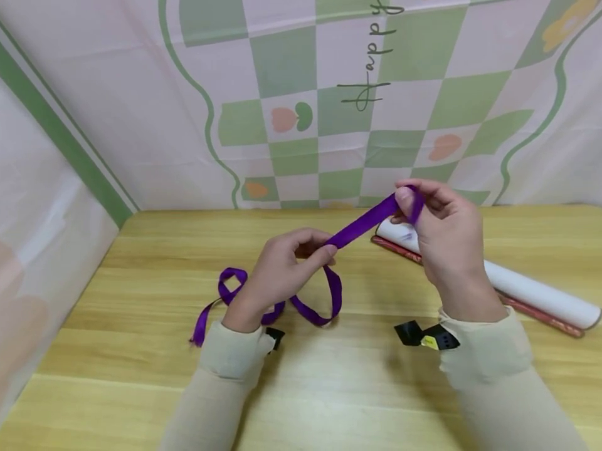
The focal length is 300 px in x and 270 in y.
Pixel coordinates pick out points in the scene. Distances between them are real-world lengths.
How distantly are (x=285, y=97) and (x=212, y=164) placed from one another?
0.203 m

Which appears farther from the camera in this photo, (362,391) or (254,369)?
(362,391)

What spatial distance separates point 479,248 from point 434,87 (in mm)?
268

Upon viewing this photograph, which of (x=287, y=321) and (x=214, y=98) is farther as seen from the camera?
(x=287, y=321)

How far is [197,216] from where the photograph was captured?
0.681 m

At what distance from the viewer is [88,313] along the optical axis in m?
0.507

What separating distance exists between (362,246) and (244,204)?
283 mm

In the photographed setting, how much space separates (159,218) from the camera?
0.677 meters

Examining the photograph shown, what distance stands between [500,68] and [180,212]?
25.14 inches

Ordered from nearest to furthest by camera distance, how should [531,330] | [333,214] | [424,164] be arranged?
[531,330], [424,164], [333,214]

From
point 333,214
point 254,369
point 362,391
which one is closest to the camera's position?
point 254,369

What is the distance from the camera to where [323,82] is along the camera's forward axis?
43.8cm

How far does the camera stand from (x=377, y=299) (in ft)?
1.664

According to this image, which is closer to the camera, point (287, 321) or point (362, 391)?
point (362, 391)

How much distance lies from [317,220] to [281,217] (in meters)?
0.081

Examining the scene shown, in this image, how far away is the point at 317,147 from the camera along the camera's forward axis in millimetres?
530

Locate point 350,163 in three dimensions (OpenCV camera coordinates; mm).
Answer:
(89, -128, 564)

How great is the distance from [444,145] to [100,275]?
2.272 ft

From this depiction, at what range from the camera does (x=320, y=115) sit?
478 millimetres

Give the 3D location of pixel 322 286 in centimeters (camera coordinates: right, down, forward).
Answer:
(3.7, 12.1, 54.0)

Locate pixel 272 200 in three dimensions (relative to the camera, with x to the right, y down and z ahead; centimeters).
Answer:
(-6.4, -6.1, 65.9)

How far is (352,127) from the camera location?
0.495 metres

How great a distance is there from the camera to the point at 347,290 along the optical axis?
52.8cm
